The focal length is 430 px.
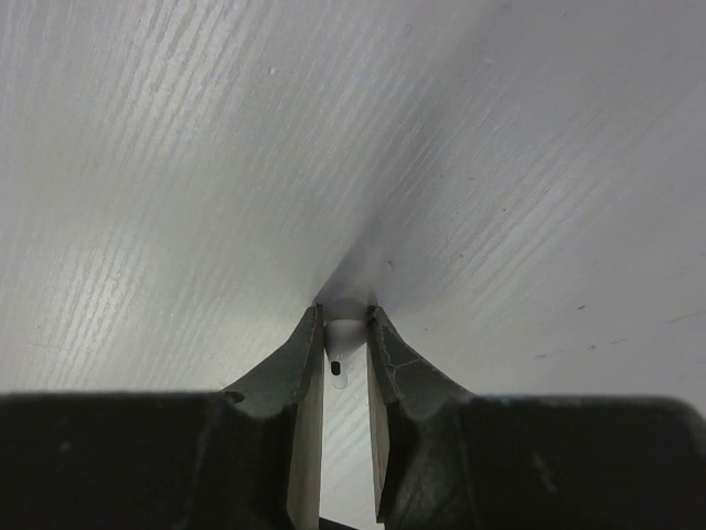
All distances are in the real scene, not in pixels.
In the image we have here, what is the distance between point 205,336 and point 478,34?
0.421ft

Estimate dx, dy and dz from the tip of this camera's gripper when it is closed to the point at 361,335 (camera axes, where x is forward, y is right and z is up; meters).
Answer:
(0.003, 0.005, -0.007)

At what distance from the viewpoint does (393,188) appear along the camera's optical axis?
12.5cm

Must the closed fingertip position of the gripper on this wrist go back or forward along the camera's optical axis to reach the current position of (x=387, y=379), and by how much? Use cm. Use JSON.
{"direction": "back", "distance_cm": 6.4}

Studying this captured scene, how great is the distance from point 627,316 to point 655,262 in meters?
0.023

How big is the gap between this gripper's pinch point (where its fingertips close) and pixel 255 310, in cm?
3.2

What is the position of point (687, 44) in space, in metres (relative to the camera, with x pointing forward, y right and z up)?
(0.105, 0.082, 0.054)

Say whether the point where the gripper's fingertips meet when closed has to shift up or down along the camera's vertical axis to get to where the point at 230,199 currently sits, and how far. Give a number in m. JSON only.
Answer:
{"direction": "up", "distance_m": 0.037}

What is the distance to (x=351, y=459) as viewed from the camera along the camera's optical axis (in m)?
0.197

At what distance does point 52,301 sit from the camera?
0.148m

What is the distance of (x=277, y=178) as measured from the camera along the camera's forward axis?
12.3 cm

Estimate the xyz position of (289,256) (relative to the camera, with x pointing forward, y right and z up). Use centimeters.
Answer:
(13.8, -2.0, 0.3)

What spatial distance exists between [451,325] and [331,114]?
83 mm

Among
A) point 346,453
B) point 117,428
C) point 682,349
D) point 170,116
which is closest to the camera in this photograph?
point 117,428

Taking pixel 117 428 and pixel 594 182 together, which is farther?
pixel 594 182

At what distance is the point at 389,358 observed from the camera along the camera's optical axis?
0.316 feet

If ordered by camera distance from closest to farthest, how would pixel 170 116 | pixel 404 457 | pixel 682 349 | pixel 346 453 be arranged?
pixel 404 457, pixel 170 116, pixel 682 349, pixel 346 453

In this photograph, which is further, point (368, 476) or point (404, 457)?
point (368, 476)

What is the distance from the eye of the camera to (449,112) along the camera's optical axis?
0.373 ft

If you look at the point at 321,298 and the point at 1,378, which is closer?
the point at 321,298

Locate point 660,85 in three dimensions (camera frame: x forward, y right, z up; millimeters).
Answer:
(110, 79, 47)

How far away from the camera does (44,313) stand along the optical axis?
0.151m

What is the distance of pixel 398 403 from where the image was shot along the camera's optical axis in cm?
6.9

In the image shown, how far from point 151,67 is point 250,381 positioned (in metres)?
0.082

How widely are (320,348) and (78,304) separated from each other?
9.9cm

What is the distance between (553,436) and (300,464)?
0.131 feet

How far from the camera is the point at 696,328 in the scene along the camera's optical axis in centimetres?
15.4
